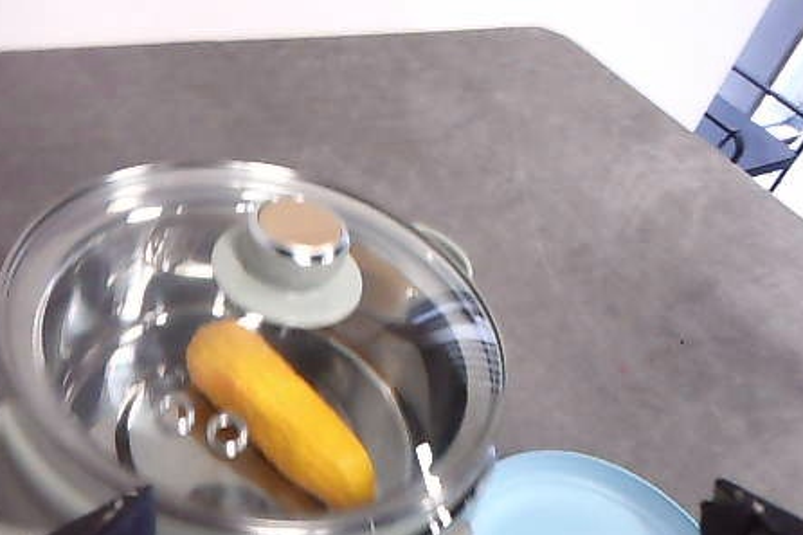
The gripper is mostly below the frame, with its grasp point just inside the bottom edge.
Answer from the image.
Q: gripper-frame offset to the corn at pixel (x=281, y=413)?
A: 8.0cm left; 11.5cm down; 28.0cm forward
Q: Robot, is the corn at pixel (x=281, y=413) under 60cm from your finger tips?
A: Yes
